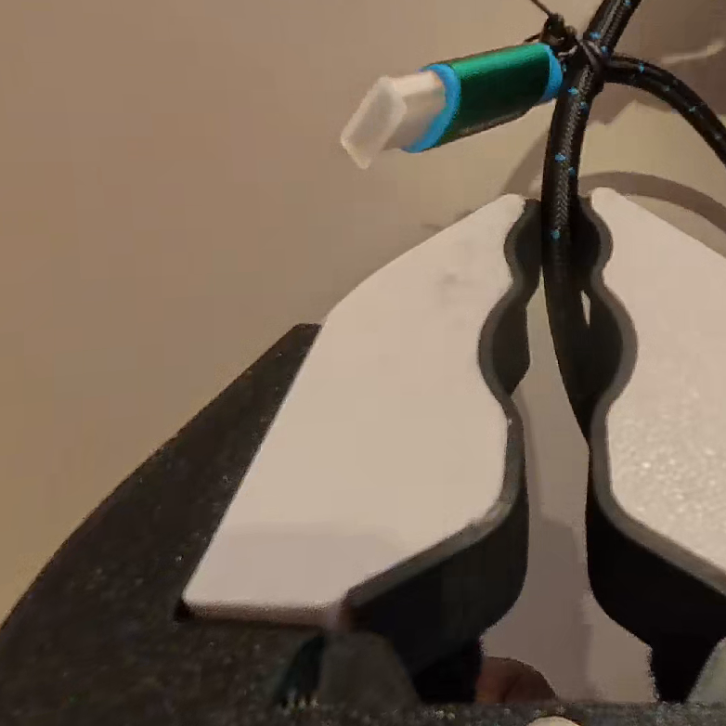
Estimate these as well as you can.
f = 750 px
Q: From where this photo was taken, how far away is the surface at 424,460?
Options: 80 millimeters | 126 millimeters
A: 80 millimeters
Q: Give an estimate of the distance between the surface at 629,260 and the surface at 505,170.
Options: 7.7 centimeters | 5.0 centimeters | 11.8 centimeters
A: 11.8 centimeters
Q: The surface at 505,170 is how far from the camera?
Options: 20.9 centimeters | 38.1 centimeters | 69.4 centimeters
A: 20.9 centimeters
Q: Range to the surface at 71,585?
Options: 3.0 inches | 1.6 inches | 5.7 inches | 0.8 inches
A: 3.0 inches
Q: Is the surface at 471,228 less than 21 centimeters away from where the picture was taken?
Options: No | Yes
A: Yes
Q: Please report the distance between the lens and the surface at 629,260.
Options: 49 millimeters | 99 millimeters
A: 99 millimeters
